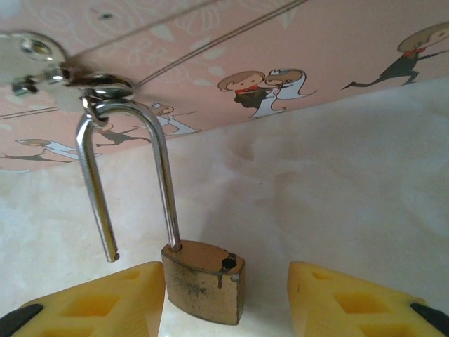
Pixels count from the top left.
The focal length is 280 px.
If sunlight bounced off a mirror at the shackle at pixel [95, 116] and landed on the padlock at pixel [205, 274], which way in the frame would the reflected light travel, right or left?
Right.

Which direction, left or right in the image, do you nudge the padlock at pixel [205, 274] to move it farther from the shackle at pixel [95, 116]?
Right.

